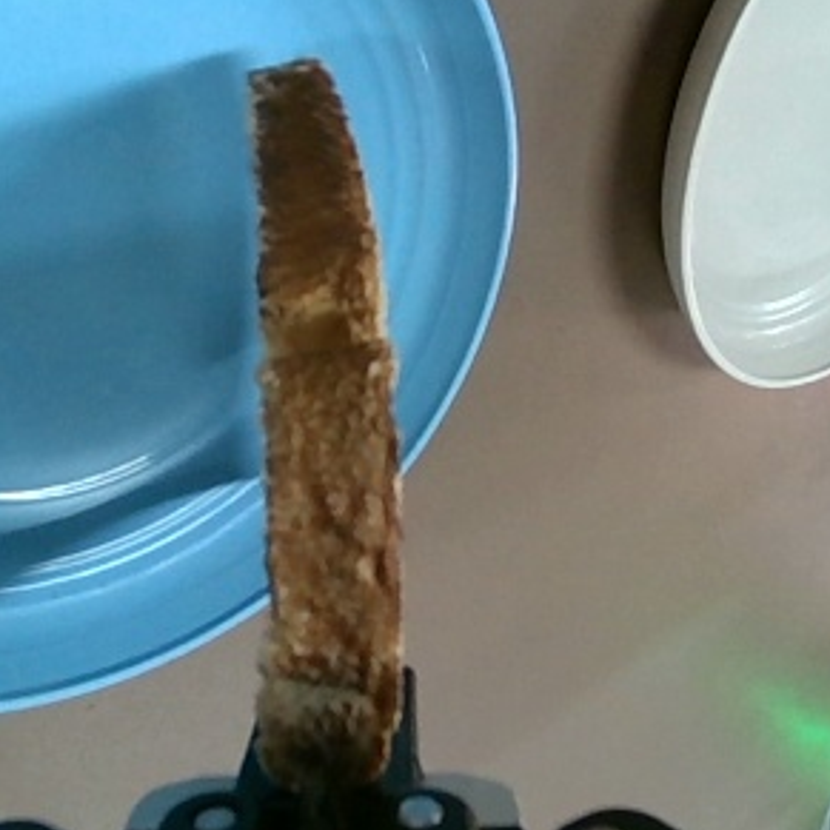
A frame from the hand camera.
> What size is the tan bread slice along its longest edge in centimetres? Leave out the unit.
9.5
> Looking at this photo, what's the depth of the tan bread slice in centimetres? Leave out the unit.
12.4
> How about the tan bread slice, does it exceed 3.3 centimeters across? Write 1 for yes and 0 for no.
0
